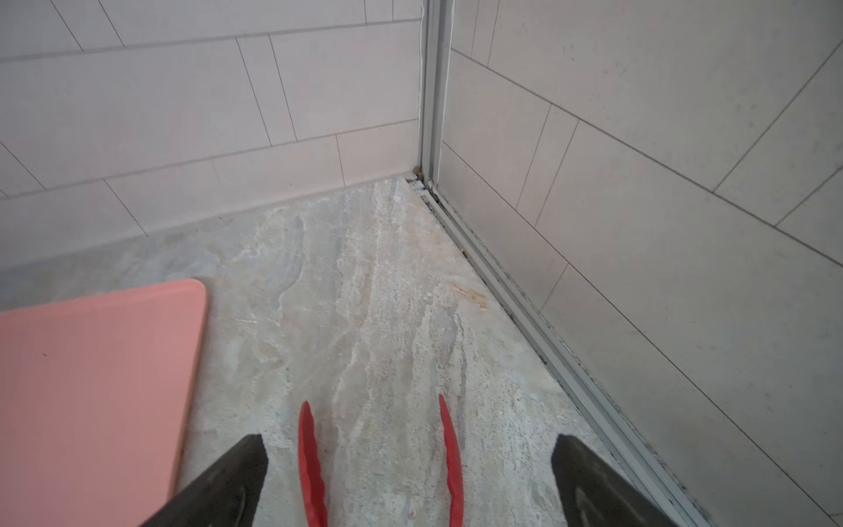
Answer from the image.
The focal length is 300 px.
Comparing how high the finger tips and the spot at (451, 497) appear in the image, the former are higher.
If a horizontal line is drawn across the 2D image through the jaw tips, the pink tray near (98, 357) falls above it.
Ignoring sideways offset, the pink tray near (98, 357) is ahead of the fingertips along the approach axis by 16.9 centimeters.
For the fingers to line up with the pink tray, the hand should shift 31.6 centimeters to the left.
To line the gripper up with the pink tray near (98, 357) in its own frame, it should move 31.6 centimeters to the left and 11.0 centimeters down.
